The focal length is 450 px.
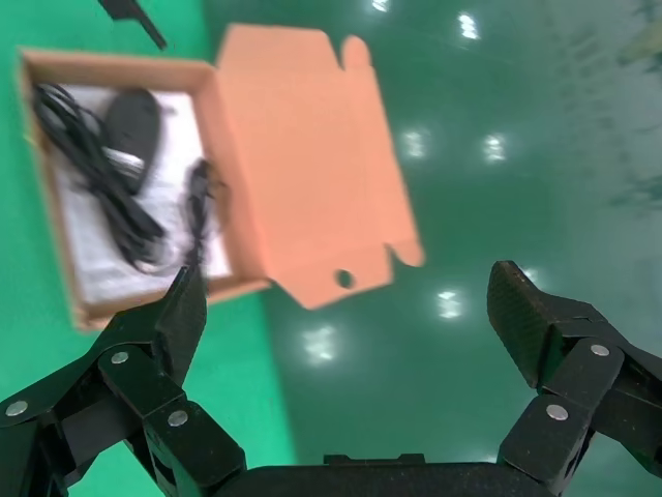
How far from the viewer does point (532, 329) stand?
4.80 inches

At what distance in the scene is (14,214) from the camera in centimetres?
38.2

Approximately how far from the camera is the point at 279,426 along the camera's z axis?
0.497 metres

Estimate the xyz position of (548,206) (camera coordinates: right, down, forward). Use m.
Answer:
(0.416, -0.080, 0.873)

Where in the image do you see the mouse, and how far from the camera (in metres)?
(132,120), 0.461 metres

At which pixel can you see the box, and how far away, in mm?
(48, 154), 401 mm

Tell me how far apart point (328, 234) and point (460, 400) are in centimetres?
33.3

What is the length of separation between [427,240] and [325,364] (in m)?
0.223

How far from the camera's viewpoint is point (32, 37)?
1.377 ft

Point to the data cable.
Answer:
[97,187]

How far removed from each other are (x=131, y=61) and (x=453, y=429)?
0.613 meters

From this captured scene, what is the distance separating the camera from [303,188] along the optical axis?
1.685 feet

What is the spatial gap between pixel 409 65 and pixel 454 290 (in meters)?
0.342

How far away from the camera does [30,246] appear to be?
0.385 meters

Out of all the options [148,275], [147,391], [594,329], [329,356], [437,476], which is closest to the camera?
[437,476]

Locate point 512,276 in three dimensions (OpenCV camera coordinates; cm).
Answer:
(5.4, 0.9, 13.6)

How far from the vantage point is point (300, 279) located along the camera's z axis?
1.644ft

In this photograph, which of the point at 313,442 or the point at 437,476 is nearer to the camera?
the point at 437,476

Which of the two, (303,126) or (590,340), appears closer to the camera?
(590,340)

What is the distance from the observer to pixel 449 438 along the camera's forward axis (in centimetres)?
64.0
